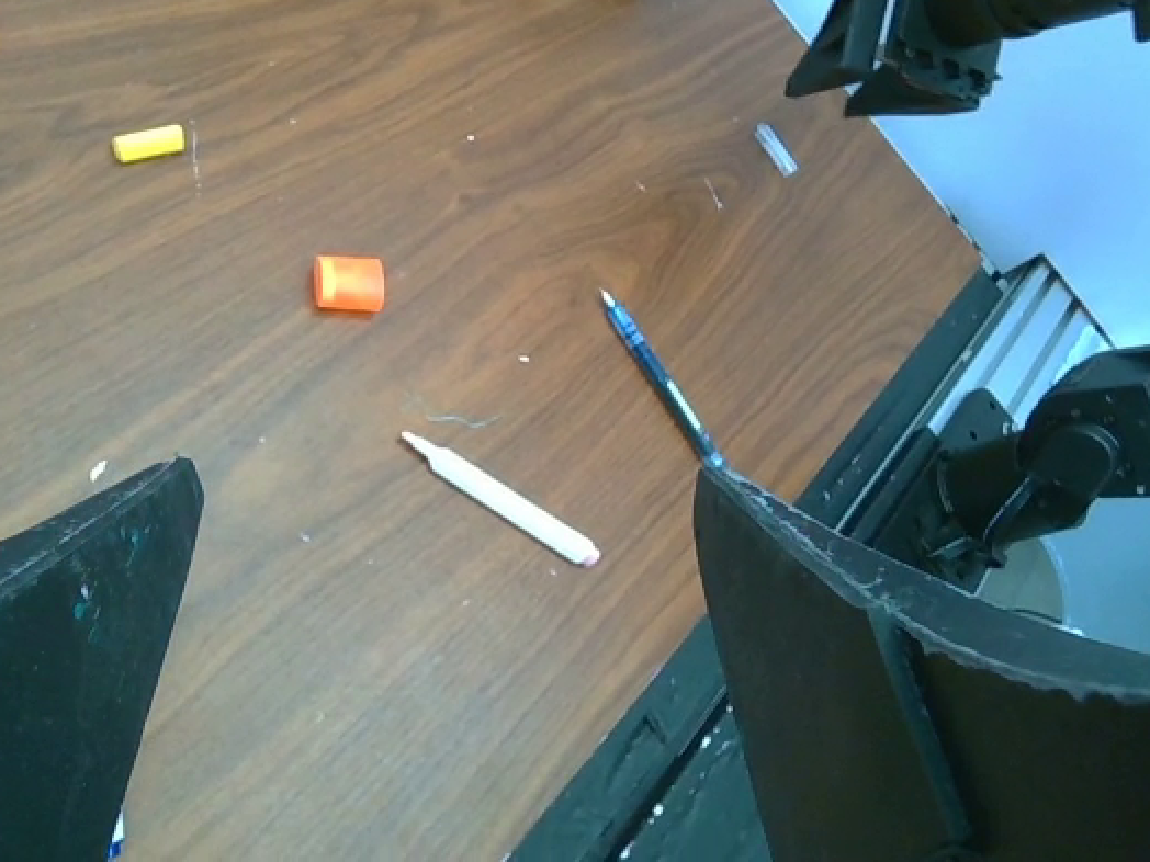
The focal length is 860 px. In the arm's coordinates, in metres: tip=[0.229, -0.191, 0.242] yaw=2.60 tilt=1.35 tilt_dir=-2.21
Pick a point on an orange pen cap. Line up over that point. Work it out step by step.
Orange pen cap: pixel (347, 281)
Going straight down, the gripper lands at: (226, 655)
Offset right in the image ≈ 0.030 m
Offset up in the image ≈ 0.169 m
Image right, in the arm's axes = (cos(yaw), sin(yaw)) = (cos(2.60), sin(2.60)) = (-0.857, 0.516)
Image up, in the arm's axes = (-sin(yaw), cos(yaw)) = (-0.516, -0.857)
Move = offset right × image right + offset up × image up = 0.030 × (-0.857, 0.516) + 0.169 × (-0.516, -0.857) = (-0.113, -0.129) m
New position = tip + move = (0.229, -0.191) + (-0.113, -0.129) = (0.116, -0.320) m
Distance to move = √((-0.113)² + (-0.129)²) = 0.171 m
Already lined up (within 0.02 m)? 0.171 ≥ 0.02, so no
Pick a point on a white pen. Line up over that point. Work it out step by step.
White pen: pixel (459, 472)
Going straight down, the gripper lands at: (226, 655)
Offset right in the image ≈ 0.095 m
Offset up in the image ≈ 0.087 m
Image right, in the arm's axes = (cos(yaw), sin(yaw)) = (cos(2.60), sin(2.60)) = (-0.857, 0.516)
Image up, in the arm's axes = (-sin(yaw), cos(yaw)) = (-0.516, -0.857)
Move = offset right × image right + offset up × image up = 0.095 × (-0.857, 0.516) + 0.087 × (-0.516, -0.857) = (-0.126, -0.026) m
New position = tip + move = (0.229, -0.191) + (-0.126, -0.026) = (0.103, -0.217) m
Distance to move = √((-0.126)² + (-0.026)²) = 0.129 m
Already lined up (within 0.02 m)? 0.129 ≥ 0.02, so no
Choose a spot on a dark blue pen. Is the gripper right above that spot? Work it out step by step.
Dark blue pen: pixel (624, 325)
Going straight down, the gripper lands at: (226, 655)
Offset right in the image ≈ 0.193 m
Offset up in the image ≈ 0.189 m
Image right, in the arm's axes = (cos(yaw), sin(yaw)) = (cos(2.60), sin(2.60)) = (-0.857, 0.516)
Image up, in the arm's axes = (-sin(yaw), cos(yaw)) = (-0.516, -0.857)
Move = offset right × image right + offset up × image up = 0.193 × (-0.857, 0.516) + 0.189 × (-0.516, -0.857) = (-0.263, -0.062) m
New position = tip + move = (0.229, -0.191) + (-0.263, -0.062) = (-0.034, -0.253) m
Distance to move = √((-0.263)² + (-0.062)²) = 0.270 m
Lined up (within 0.02 m)? 0.270 ≥ 0.02, so no
